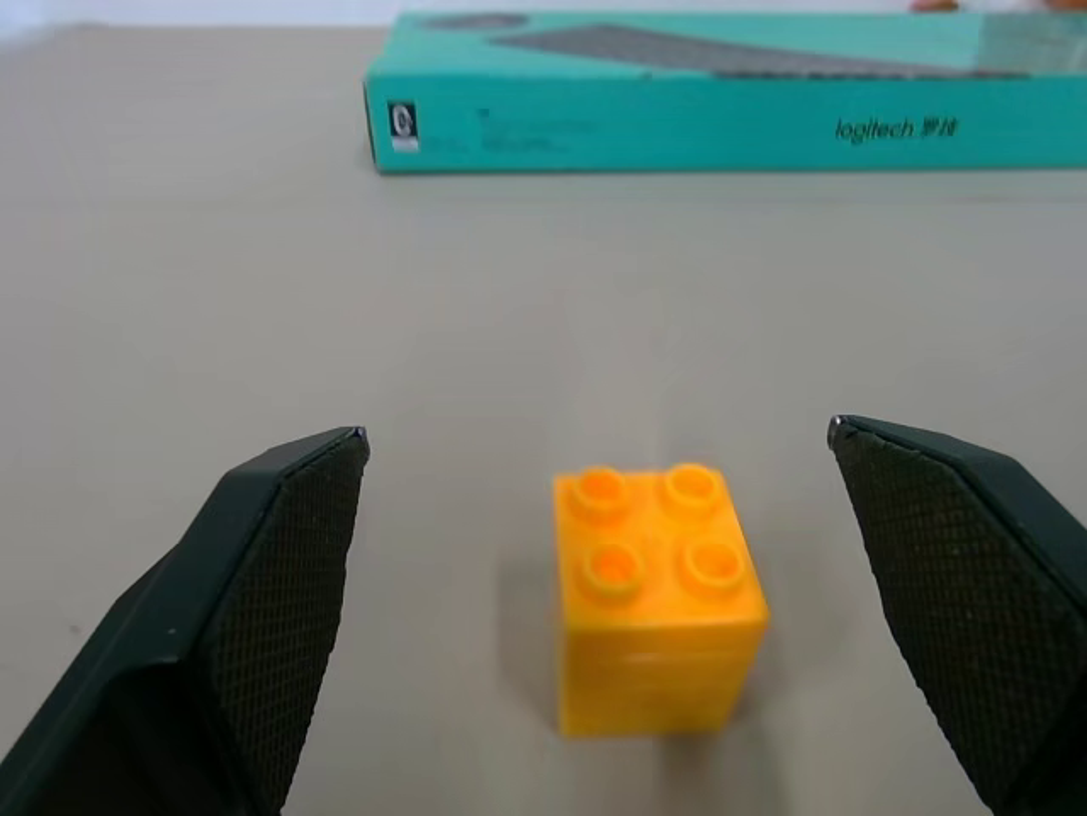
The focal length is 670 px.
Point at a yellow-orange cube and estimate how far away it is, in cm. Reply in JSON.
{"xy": [654, 595], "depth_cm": 10.3}
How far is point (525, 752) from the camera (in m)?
0.113
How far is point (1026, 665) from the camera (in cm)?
6.2
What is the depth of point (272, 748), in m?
0.066
